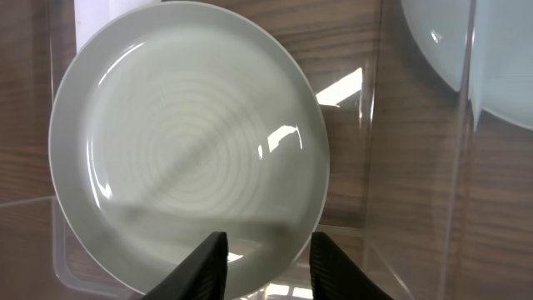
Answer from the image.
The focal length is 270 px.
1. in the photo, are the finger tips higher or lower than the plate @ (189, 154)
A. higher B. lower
B. lower
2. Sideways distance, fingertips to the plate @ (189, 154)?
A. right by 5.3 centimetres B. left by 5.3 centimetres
B. left by 5.3 centimetres
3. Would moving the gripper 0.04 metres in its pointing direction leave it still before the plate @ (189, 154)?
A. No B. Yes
B. Yes
